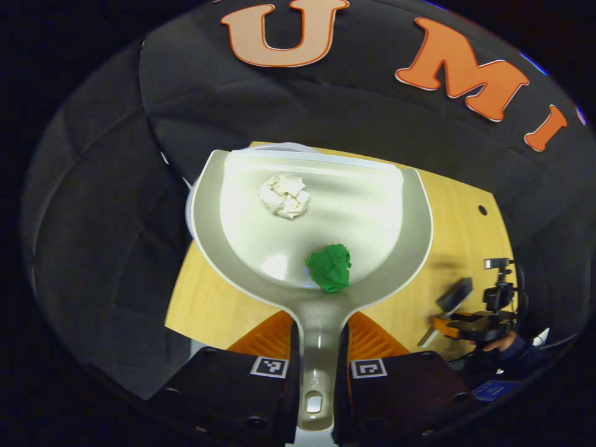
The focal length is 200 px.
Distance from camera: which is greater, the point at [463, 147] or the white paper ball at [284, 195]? point at [463, 147]
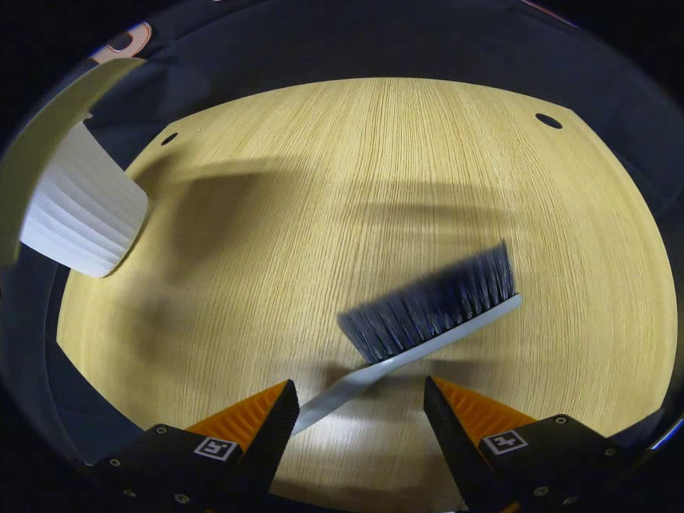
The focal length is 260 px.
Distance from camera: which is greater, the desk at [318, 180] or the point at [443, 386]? desk at [318, 180]
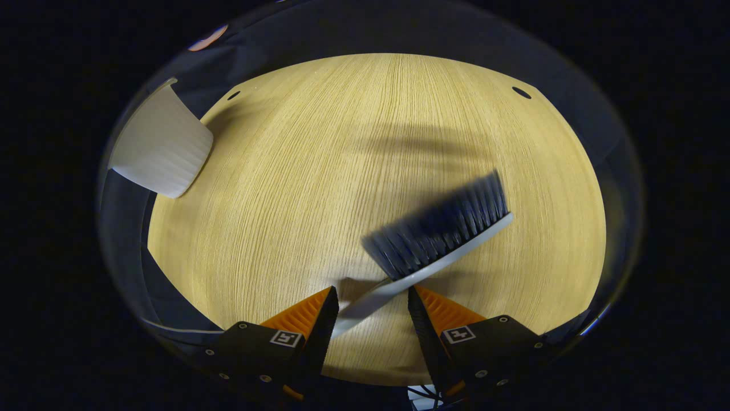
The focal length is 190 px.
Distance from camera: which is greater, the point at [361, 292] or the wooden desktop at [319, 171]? wooden desktop at [319, 171]
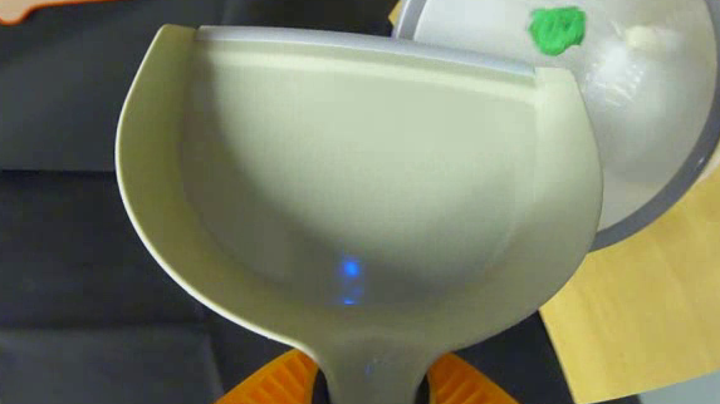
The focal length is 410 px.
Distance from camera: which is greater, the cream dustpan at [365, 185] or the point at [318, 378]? cream dustpan at [365, 185]
